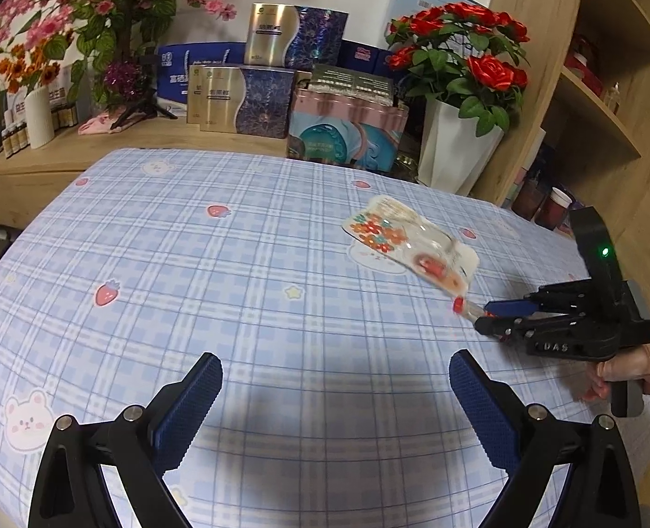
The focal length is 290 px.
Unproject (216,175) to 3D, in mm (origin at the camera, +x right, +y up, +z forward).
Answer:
(-156, 127, 376)

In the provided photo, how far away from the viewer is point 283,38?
47.6 cm

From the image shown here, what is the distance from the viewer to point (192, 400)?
8.1cm

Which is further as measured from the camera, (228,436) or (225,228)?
(225,228)

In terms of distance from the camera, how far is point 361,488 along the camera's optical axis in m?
0.14

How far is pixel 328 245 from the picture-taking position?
30.4cm

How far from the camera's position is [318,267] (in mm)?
276

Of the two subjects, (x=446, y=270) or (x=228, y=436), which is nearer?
(x=228, y=436)

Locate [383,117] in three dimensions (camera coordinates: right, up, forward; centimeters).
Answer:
(9.6, 24.6, 42.8)

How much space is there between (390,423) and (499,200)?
0.52 meters

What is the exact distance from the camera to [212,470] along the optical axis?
12.7cm

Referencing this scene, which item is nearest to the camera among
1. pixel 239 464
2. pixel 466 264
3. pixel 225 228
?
pixel 239 464

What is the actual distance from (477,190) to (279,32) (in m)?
0.57

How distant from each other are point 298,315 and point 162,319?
11.3 centimetres

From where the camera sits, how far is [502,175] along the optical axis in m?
0.49

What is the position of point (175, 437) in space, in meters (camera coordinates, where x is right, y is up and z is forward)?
(-0.046, -0.052, 0.066)

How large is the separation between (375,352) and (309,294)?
7.6 centimetres

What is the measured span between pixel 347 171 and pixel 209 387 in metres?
0.42

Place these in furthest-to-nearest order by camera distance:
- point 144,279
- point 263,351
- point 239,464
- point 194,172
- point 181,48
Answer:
point 181,48 → point 194,172 → point 144,279 → point 263,351 → point 239,464

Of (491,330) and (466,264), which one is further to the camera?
(466,264)

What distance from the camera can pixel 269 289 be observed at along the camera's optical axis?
0.24 m

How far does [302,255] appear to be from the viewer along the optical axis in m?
0.28

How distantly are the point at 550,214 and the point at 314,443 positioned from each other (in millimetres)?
759
